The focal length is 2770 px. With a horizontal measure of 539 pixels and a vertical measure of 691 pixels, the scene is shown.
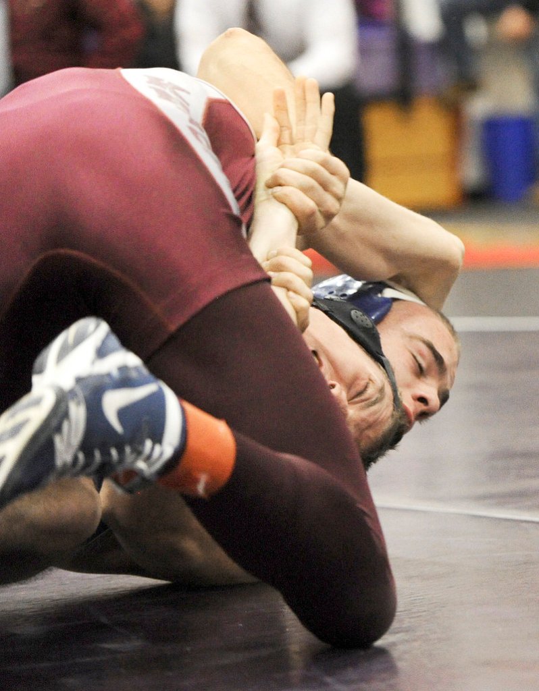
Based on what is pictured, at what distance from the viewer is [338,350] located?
410cm

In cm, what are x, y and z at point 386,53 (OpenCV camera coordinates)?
(56, -139, 1316)

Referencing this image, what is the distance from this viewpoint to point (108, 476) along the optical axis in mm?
2707

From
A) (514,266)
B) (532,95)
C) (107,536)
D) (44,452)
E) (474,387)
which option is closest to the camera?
(44,452)

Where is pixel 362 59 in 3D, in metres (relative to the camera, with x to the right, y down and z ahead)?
(0.44, -1.35, 13.09)

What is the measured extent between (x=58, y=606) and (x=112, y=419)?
1.17 m

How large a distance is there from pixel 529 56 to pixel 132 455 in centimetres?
1158

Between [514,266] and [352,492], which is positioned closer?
[352,492]

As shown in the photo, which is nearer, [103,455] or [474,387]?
[103,455]

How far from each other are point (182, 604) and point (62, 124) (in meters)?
0.77

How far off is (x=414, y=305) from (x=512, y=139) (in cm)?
1094

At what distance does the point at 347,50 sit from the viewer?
866 cm

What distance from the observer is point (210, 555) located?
3.81 meters

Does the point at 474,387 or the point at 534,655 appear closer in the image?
the point at 534,655

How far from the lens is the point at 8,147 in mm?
3201

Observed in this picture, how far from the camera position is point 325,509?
9.91ft

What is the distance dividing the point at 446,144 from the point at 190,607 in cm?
1152

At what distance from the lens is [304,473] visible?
2994mm

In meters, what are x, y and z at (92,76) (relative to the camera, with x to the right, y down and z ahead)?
(-0.22, -0.34, 3.50)

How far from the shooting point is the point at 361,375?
4098 mm

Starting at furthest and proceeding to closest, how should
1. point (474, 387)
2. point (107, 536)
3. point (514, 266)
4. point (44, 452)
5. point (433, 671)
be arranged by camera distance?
1. point (514, 266)
2. point (474, 387)
3. point (107, 536)
4. point (433, 671)
5. point (44, 452)

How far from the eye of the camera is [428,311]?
4500 millimetres

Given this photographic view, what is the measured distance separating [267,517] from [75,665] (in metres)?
0.34
